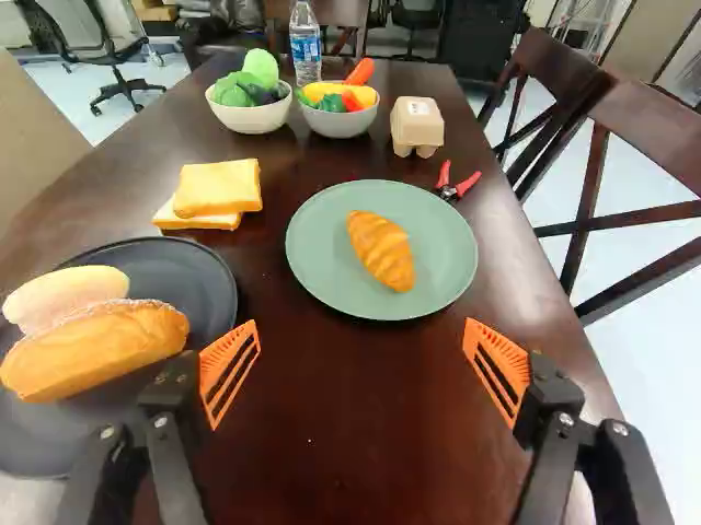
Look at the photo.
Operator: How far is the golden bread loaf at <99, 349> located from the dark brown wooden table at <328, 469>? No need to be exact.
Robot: approx 21 cm
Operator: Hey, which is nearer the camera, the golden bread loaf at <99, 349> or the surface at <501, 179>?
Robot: The golden bread loaf at <99, 349>, I think.
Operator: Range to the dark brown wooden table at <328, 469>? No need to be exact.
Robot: Approximately 21 cm.
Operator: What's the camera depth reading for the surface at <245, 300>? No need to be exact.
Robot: Depth: 31 cm.
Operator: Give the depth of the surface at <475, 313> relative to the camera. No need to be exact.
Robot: That's 31 cm.
